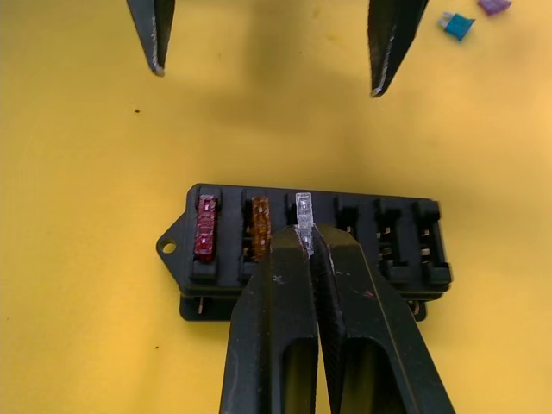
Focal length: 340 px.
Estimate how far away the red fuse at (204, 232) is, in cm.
10.8
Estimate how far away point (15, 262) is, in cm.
11.0
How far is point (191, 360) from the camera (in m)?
0.11
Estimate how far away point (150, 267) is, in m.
0.12
